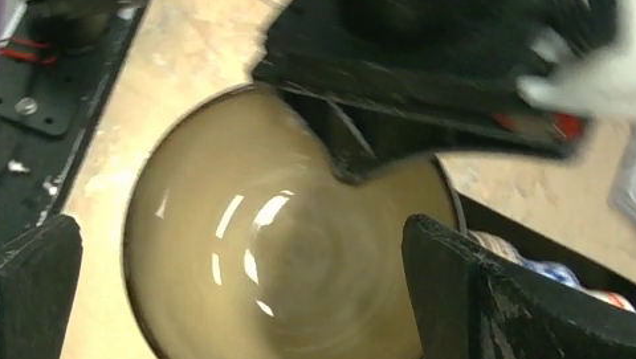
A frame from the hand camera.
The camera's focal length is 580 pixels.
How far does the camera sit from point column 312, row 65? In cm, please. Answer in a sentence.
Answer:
The estimated depth of point column 312, row 65 from the camera is 17.2 centimetres.
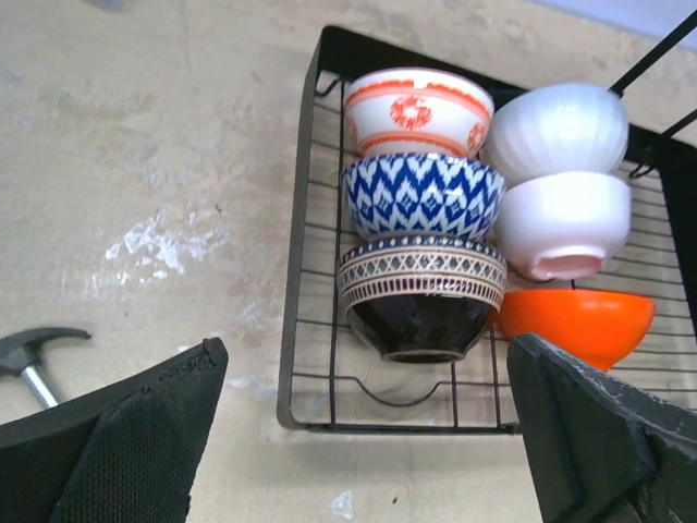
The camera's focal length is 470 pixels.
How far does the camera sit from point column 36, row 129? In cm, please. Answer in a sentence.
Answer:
The estimated depth of point column 36, row 129 from the camera is 33.7 centimetres.
